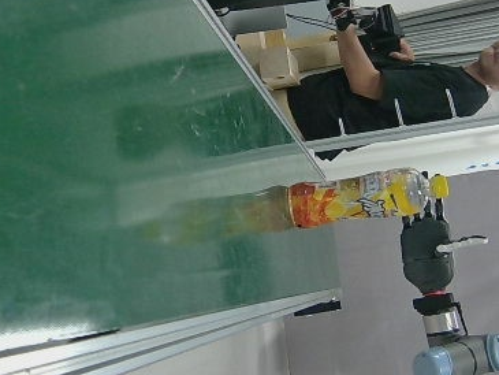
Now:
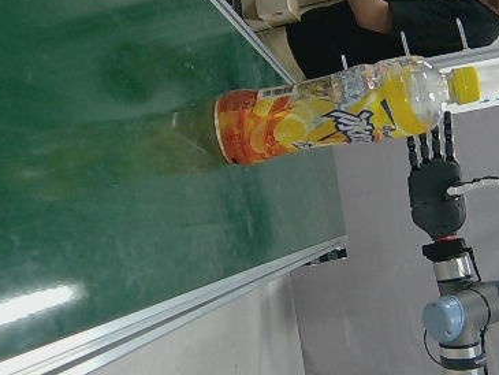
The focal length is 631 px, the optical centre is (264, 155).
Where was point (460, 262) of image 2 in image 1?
[448, 316]
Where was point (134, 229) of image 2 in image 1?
[202, 252]
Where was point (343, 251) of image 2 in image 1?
[338, 303]
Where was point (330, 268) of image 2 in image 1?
[323, 322]
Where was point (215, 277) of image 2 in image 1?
[249, 302]
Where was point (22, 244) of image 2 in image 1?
[148, 250]
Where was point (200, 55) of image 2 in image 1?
[239, 116]
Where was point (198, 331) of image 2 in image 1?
[205, 370]
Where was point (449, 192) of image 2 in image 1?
[438, 249]
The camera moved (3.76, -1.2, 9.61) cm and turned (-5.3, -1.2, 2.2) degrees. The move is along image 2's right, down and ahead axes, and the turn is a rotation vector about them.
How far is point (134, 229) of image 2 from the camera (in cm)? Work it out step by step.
In image 1: (202, 252)
Lens distortion: small
With the camera's turn undone = (202, 252) rotated by (5.3, 1.2, -2.2) degrees = (218, 195)
Disparity in x = 218 - 134 = 84 px
Pixels from centre = 218 - 264 = -46 px
Depth = (focal length × move right - pixels from centre × move ahead) / disparity = (631 × 3.76 - (-46) × 9.61) / 84 = (2372.56 - (-442.06)) / 84 = 2814.62 / 84 = 33.5 cm
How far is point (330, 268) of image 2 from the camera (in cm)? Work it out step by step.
In image 1: (323, 322)
Lens distortion: small
With the camera's turn undone = (323, 322) rotated by (5.3, 1.2, -2.2) degrees = (340, 259)
Disparity in x = 340 - 330 = 10 px
Pixels from centre = 340 - 264 = 76 px
Depth = (focal length × move right - pixels from centre × move ahead) / disparity = (631 × 3.76 - 76 × 9.61) / 10 = (2372.56 - 730.36) / 10 = 1642.2 / 10 = 164.2 cm
